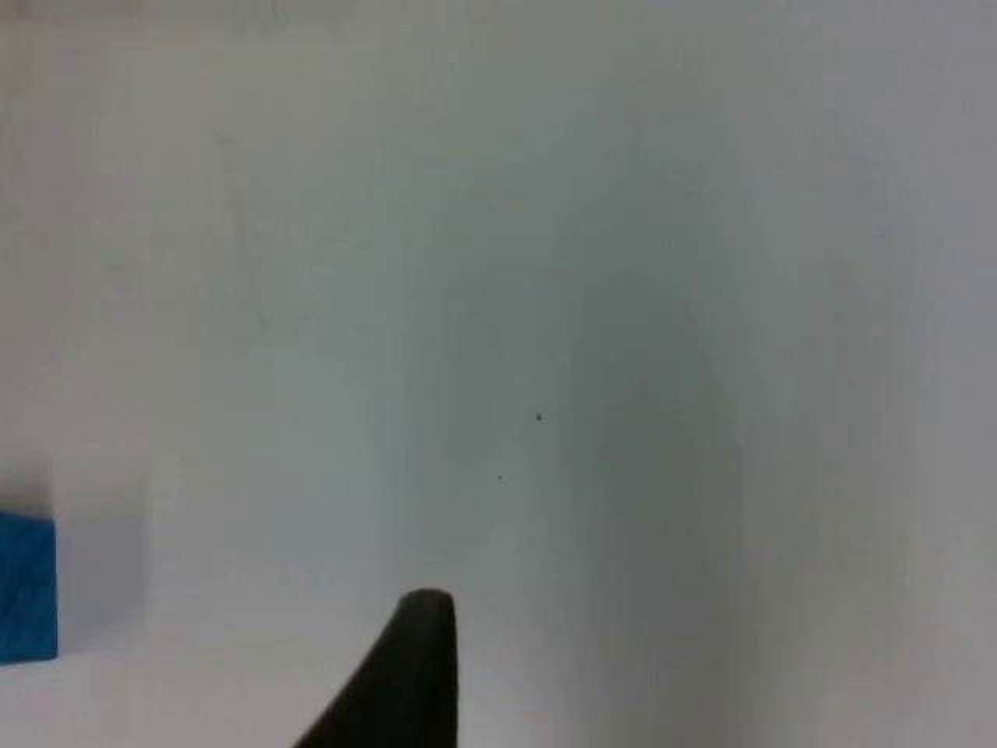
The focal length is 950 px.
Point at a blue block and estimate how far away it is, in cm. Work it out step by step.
Location: (27, 586)
Endpoints: (28, 516), (28, 661)
Apparent span = 661 - 516 = 145 px
Actual span: about 5.0 cm
Distance = focal length * actual span / apparent span = 950 * 5.0 / 145 = 32.8 cm
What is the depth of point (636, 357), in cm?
36.1
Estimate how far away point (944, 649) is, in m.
0.335
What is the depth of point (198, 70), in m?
0.393
